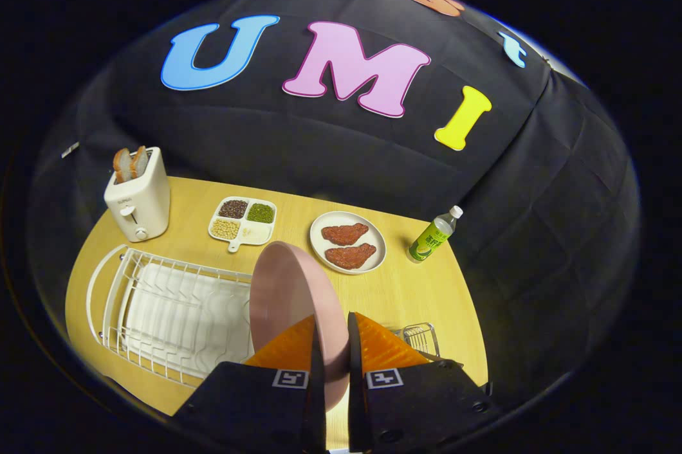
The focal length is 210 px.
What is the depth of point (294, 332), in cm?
10.9
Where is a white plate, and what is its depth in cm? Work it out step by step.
Location: (337, 218)
Endpoints: (310, 230), (384, 255)
Apparent size = √((384 - 310)² + (255 - 230)²) = 78 px
Real size ≈ 20.4 cm
Depth = focal length · real size / apparent size = 210 · 20.4 / 78 = 54.9 cm
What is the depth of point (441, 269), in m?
0.58
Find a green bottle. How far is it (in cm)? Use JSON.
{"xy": [440, 229], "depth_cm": 48.2}
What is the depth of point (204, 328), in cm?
27.3
